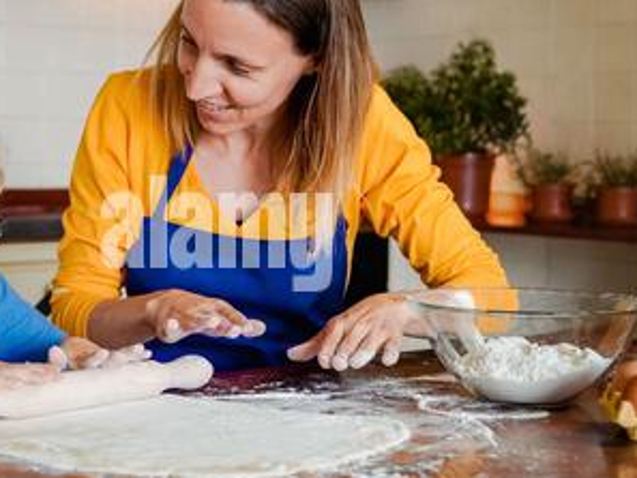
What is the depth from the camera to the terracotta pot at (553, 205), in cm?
353.9
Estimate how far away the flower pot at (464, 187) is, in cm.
362.5
